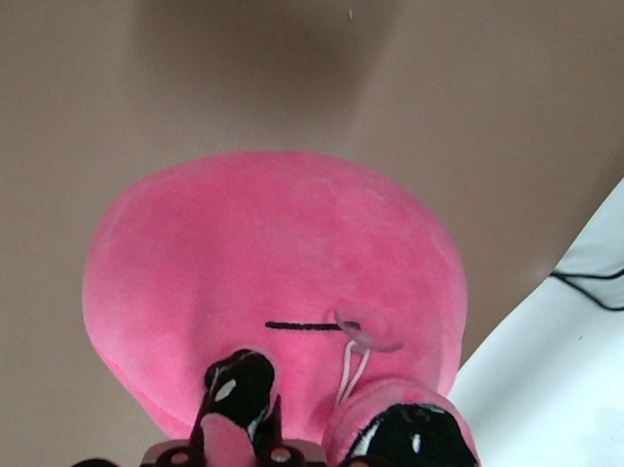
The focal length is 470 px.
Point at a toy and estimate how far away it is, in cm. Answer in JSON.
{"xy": [254, 276], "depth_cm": 19.8}
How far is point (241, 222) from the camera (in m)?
0.21
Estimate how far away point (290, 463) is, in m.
0.11
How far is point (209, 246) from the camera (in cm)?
20.5
